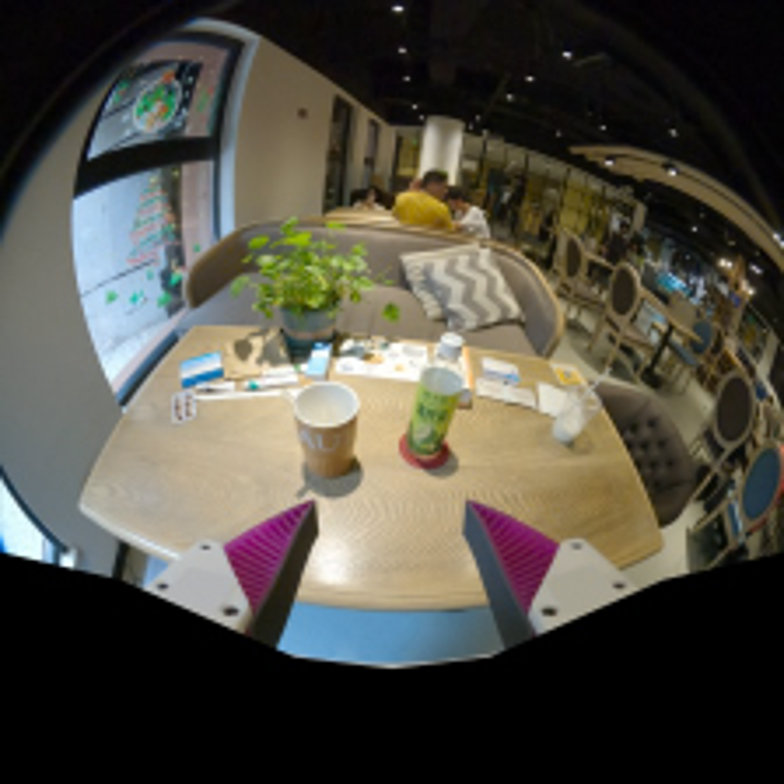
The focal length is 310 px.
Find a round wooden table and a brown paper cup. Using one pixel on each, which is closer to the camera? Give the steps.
Round wooden table: pixel (386, 519), depth ~ 41.7 cm
Brown paper cup: pixel (327, 428), depth ~ 37.2 cm
Depths: 37.2 < 41.7
Closer: brown paper cup
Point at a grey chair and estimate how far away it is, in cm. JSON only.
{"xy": [544, 320], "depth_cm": 126.4}
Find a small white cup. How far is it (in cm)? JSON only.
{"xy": [568, 414], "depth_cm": 54.1}
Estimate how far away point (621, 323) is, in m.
1.958
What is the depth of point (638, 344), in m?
1.969
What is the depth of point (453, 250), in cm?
141.2
